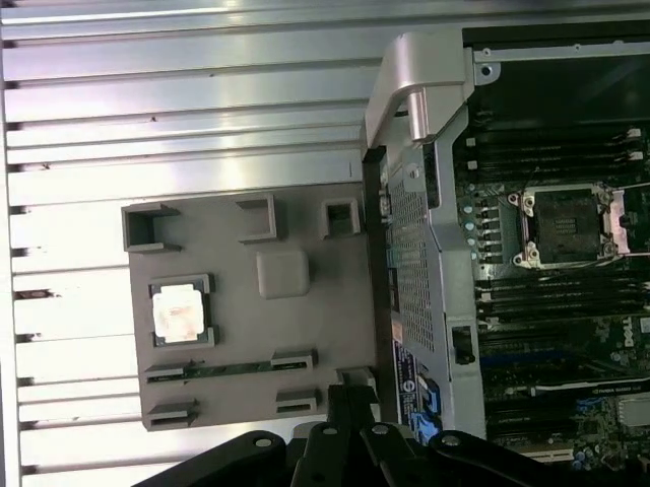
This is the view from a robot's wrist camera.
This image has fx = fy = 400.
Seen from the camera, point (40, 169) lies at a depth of 0.38 meters.
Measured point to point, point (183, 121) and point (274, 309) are 0.20 meters apart.
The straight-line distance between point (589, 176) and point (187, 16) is 0.41 meters.
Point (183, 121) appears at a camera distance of 0.38 meters.
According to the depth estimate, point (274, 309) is 0.37 meters from the camera.
